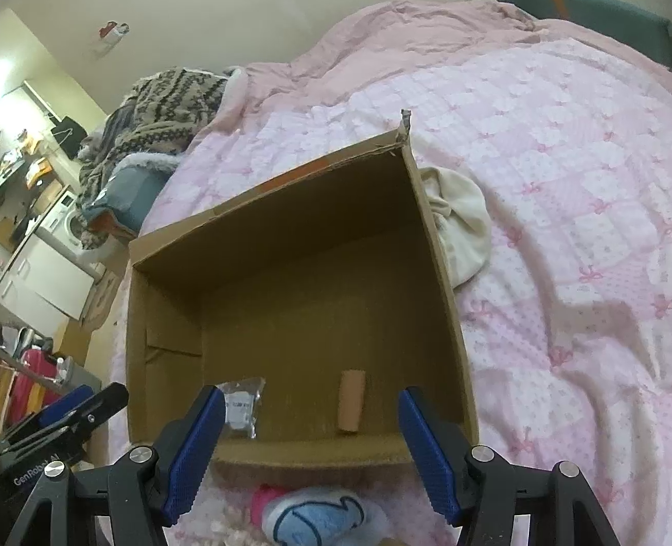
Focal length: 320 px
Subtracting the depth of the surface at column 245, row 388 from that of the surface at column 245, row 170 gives thirty-five centimetres.
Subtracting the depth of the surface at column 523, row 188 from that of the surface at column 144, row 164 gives thirty-one centimetres.
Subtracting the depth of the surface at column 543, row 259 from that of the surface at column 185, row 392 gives four centimetres.
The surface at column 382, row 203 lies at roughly twenty-five centimetres from the camera.
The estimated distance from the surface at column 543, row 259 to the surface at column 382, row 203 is sixteen centimetres.
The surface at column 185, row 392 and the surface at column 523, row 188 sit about forty-four centimetres from each other.
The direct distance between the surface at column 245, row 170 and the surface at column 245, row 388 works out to fifty centimetres.
